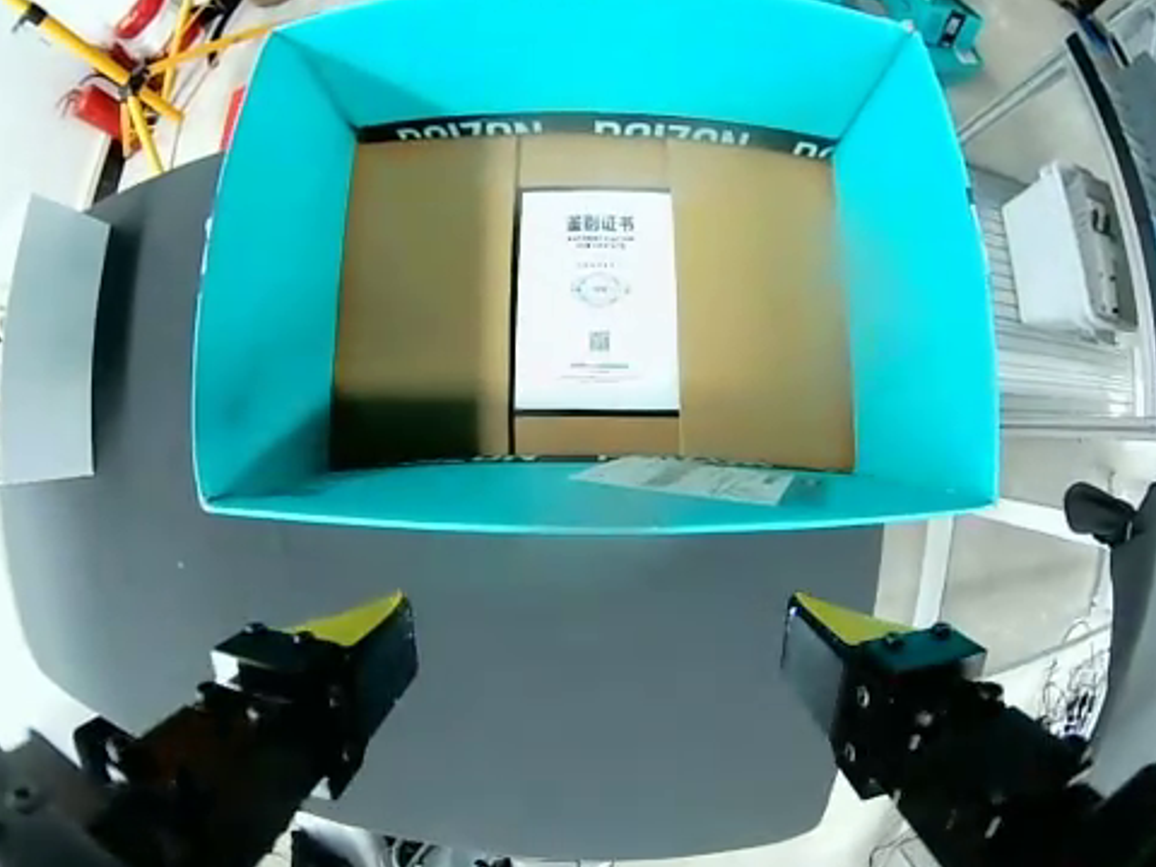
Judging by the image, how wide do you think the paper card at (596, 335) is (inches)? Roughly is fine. ~4 in.
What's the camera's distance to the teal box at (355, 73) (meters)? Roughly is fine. ~0.25 m.
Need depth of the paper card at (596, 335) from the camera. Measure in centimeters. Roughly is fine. ~35 cm.
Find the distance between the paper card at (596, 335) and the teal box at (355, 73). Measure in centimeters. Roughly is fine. ~26 cm.
